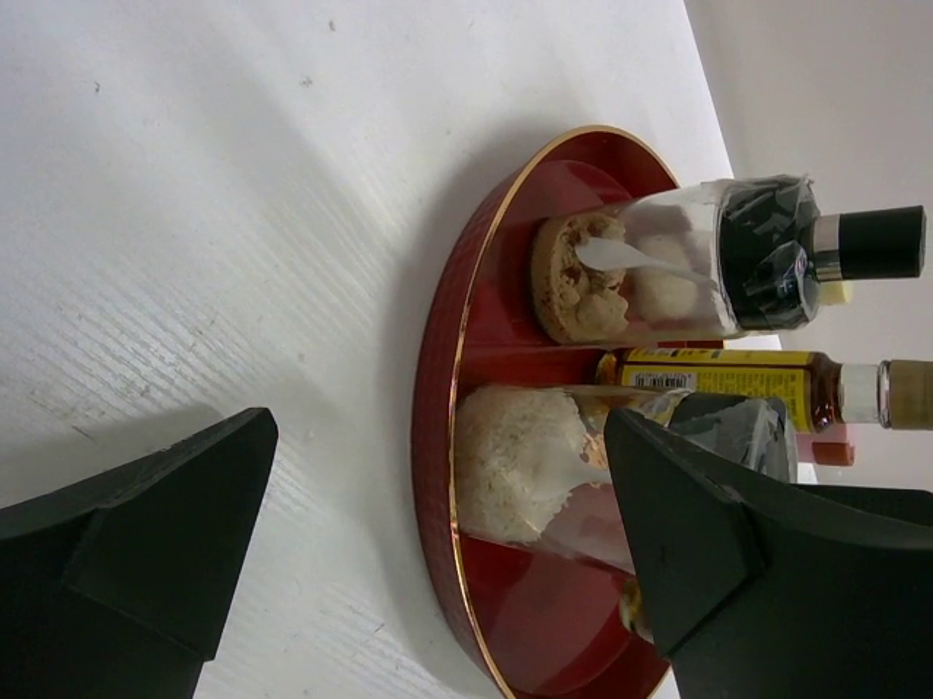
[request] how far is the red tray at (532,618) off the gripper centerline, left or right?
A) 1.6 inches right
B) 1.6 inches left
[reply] A)
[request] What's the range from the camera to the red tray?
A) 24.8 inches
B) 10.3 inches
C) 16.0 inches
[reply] B)
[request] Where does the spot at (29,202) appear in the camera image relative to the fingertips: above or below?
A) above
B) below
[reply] A)
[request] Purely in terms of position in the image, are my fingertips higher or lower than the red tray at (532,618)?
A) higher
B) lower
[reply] A)
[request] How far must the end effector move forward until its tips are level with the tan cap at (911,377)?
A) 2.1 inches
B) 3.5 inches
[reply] A)
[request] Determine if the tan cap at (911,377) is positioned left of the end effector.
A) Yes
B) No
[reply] B)
